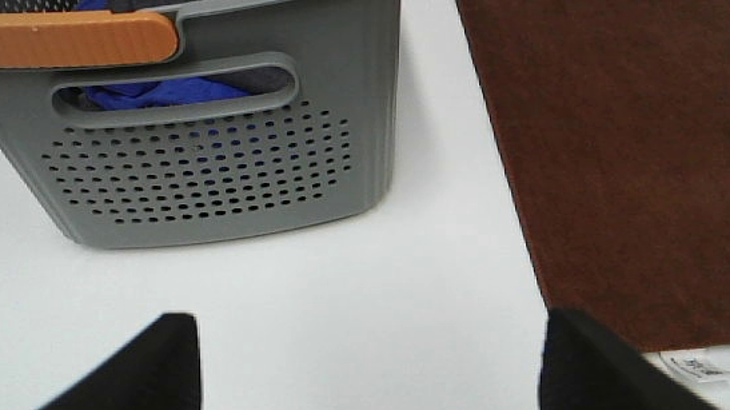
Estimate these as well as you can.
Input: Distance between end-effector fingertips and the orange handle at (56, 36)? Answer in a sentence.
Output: The fingertips are 23.2cm from the orange handle at (56, 36).
